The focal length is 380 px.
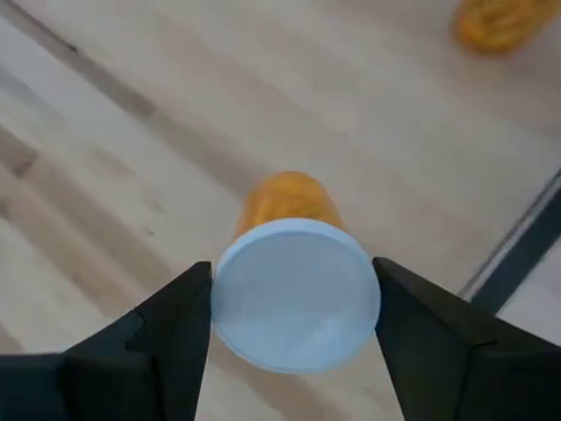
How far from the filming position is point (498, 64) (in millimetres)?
327

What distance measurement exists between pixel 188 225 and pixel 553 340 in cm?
31.5

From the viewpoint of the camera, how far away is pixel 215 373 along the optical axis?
0.342m

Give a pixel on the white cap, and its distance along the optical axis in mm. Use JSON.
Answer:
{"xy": [295, 294], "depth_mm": 93}

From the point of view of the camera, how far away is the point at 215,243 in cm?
35.0

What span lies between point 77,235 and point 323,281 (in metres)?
0.354

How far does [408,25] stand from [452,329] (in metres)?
0.337

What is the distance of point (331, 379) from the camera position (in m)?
0.328

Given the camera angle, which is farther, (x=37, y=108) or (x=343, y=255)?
(x=37, y=108)

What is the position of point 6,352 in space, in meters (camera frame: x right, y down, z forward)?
(-0.291, 0.151, 0.373)

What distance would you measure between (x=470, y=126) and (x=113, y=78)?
1.117 feet

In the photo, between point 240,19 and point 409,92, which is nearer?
point 409,92

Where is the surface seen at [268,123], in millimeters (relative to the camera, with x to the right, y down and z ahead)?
(-12, -81, 351)

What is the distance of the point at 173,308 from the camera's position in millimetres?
74

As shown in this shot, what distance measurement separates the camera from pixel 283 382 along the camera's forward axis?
0.333 m

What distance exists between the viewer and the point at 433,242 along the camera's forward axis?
0.324 meters

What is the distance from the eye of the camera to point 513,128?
321mm

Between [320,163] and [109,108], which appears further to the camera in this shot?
[109,108]
